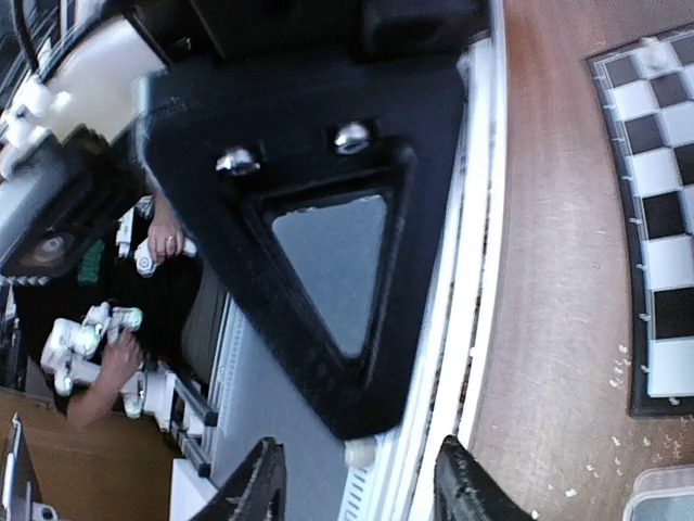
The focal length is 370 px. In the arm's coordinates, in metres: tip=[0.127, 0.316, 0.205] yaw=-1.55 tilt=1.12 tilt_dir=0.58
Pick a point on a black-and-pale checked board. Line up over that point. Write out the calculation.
Black-and-pale checked board: pixel (646, 100)
Spot straight below the gripper: (564, 417)
Error right in the image ≈ 0.132 m
Error up in the image ≈ 0.191 m
Image right, in the arm's axes = (cos(yaw), sin(yaw)) = (cos(-1.55), sin(-1.55)) = (0.021, -1.000)
Image up, in the arm's axes = (-sin(yaw), cos(yaw)) = (1.000, 0.021)
Move = error right · image right + error up · image up = 0.132 · (0.021, -1.000) + 0.191 · (1.000, 0.021) = (0.194, -0.128) m
New position = tip + move = (0.127, 0.316) + (0.194, -0.128) = (0.321, 0.188) m
Distance to move = √(0.194² + (-0.128)²) = 0.232 m
Lined up before the move (within 0.02 m)? 0.232 ≥ 0.02, so no
